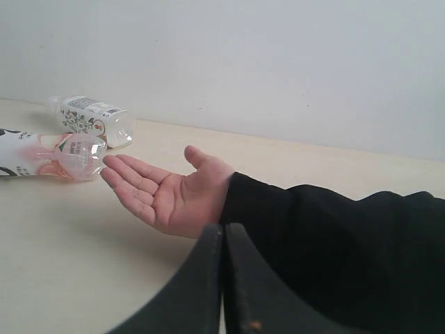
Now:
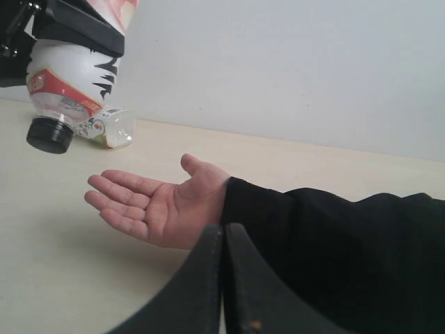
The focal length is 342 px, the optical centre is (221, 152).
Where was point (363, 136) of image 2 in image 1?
[362, 135]
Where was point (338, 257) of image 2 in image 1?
[339, 254]
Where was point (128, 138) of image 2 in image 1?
[128, 138]
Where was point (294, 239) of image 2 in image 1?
[295, 236]
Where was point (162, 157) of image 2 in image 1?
[162, 157]
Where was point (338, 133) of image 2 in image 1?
[337, 133]
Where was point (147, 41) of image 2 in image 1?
[147, 41]
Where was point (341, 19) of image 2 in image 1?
[340, 18]
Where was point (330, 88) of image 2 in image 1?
[330, 88]
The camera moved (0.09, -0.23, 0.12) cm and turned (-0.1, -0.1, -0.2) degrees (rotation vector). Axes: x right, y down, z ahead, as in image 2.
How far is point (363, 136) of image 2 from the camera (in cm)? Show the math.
Same point in image 1: (362, 135)
Lens distortion: small
Without the rotation = (362, 135) rotated by (0.1, 0.1, 0.2) degrees = (363, 135)
Parallax in y = 135 − 136 = -1 px, too small to triangulate
Depth by eye ≈ 68.0 cm
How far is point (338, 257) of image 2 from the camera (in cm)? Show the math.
Same point in image 1: (339, 254)
Lens distortion: small
Without the rotation = (339, 254) rotated by (0.1, 0.1, 0.2) degrees = (339, 254)
Parallax in y = 254 − 257 = -3 px, too small to triangulate
Depth by eye ≈ 24.0 cm
